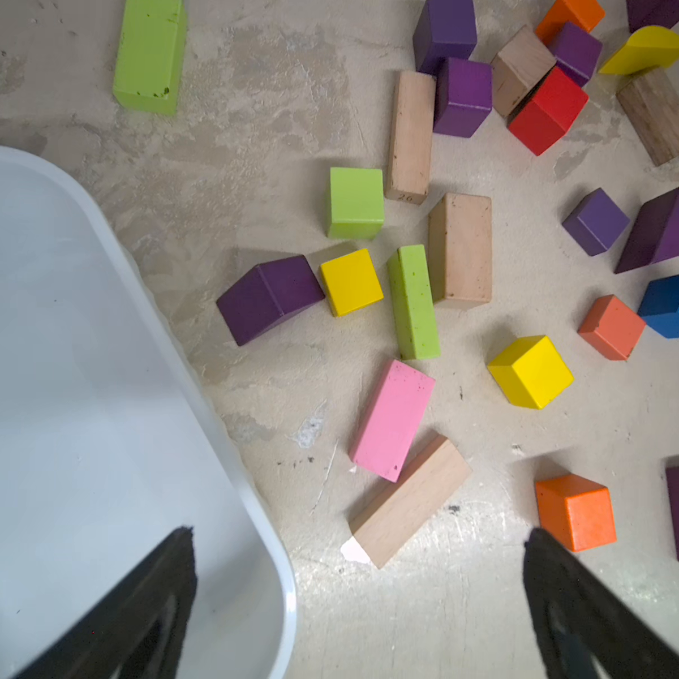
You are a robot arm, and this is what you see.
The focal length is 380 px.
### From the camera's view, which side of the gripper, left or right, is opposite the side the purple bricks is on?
right

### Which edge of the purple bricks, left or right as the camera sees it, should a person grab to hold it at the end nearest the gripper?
right

